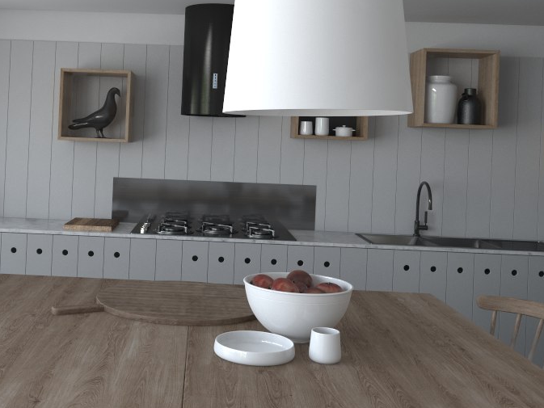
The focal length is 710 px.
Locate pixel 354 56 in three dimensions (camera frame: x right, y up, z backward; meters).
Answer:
(0.18, 0.32, -1.54)

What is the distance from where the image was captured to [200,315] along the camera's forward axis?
7.43 ft

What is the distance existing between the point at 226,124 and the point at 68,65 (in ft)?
3.71

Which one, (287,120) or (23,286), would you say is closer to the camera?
(23,286)

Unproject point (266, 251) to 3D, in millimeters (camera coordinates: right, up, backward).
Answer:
(-36, -274, -4233)

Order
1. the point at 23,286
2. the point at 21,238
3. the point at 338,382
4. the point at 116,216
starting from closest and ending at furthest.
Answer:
the point at 338,382 → the point at 23,286 → the point at 21,238 → the point at 116,216

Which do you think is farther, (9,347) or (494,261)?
(494,261)

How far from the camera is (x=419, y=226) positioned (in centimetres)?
482

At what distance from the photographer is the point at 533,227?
4959 millimetres

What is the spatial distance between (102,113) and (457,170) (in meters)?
2.34

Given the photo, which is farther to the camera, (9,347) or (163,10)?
(163,10)

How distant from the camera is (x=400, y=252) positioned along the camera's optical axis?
4.31 m

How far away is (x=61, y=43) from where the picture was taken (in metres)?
4.56

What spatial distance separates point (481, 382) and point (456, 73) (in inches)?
129

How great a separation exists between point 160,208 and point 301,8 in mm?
3314

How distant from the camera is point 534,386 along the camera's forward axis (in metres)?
1.88

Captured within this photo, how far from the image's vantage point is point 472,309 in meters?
4.38

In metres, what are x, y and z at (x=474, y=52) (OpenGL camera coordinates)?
(1.24, 0.94, -4.54)

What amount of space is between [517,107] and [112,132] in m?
2.66

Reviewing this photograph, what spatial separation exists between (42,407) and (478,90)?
13.1ft

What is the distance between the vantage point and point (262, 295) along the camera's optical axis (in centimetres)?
202

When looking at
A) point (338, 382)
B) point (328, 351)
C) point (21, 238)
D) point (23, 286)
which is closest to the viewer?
point (338, 382)

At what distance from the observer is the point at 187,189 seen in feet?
15.5
